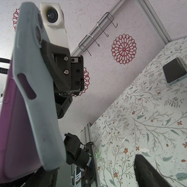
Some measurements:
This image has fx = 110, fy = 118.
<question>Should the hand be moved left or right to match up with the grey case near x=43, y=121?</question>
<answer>left</answer>
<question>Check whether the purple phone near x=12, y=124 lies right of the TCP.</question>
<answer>No.</answer>
